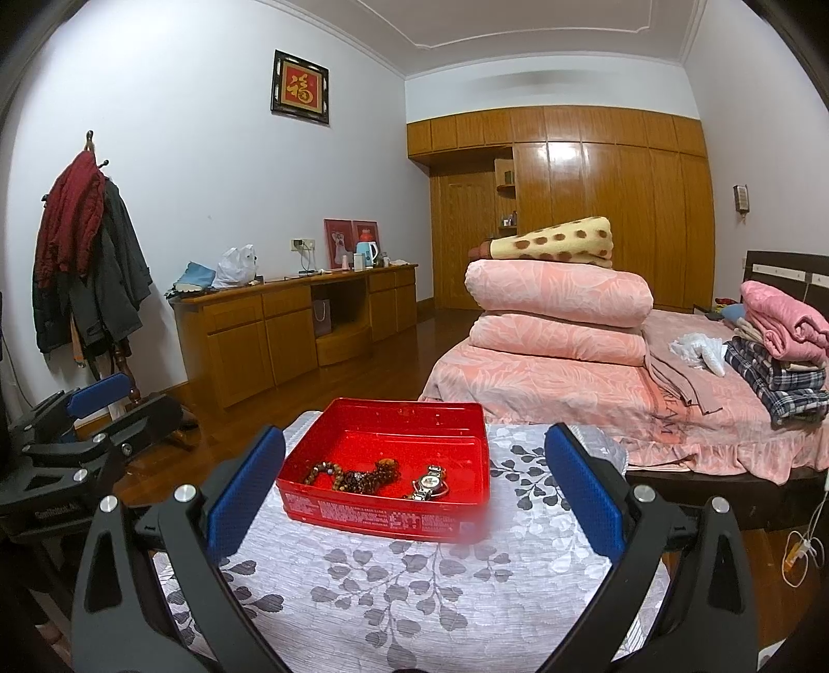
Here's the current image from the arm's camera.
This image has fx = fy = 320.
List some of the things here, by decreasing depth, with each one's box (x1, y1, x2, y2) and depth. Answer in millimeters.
- wooden wardrobe: [407, 106, 714, 312], 3207 mm
- framed red picture: [353, 221, 381, 250], 2978 mm
- framed red picture: [324, 219, 355, 269], 2728 mm
- framed red picture: [271, 50, 329, 125], 1931 mm
- white plastic bag: [212, 244, 256, 288], 1549 mm
- wooden sideboard cabinet: [171, 265, 417, 409], 1510 mm
- pink rolled quilt: [469, 312, 647, 367], 1024 mm
- yellow spotted rolled blanket: [469, 217, 613, 268], 901 mm
- pink rolled quilt: [465, 259, 653, 328], 885 mm
- red plastic box: [276, 398, 490, 543], 534 mm
- brown beaded bracelet: [304, 459, 400, 495], 415 mm
- silver wristwatch: [406, 465, 449, 501], 380 mm

